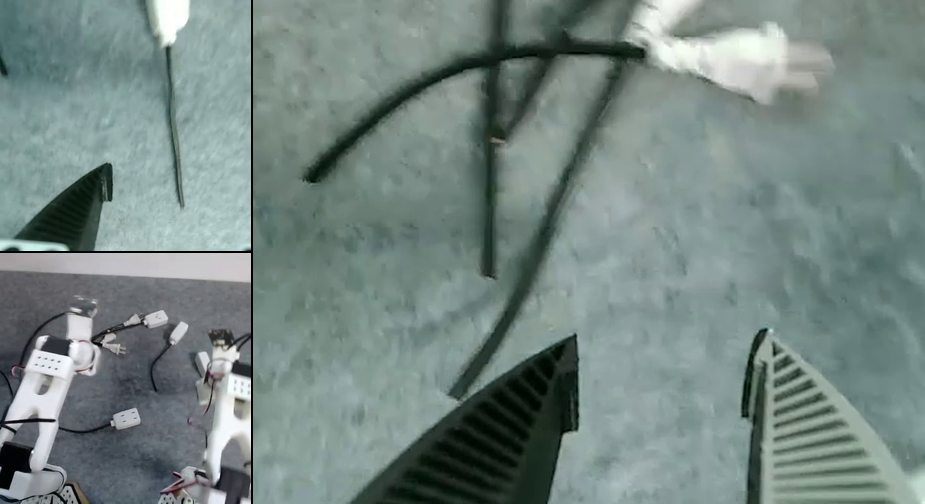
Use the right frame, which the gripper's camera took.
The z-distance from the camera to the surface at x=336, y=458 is 20.5 cm.
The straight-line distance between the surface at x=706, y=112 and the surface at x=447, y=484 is 14.8 cm.
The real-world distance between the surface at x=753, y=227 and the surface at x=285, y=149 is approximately 15.9 cm.
